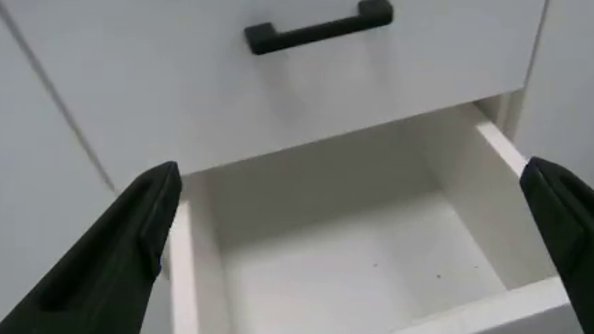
(1) Estimate the distance from the camera to the surface at <303, 271>. [inches]
Solution: 20
(2) How far is the surface at <404, 129> from the surface at <303, 271> (inches)?
Solution: 10
(3) Find which of the surface at <434, 258> and the surface at <404, 129> lies farther from the camera.
Solution: surface at <404, 129>
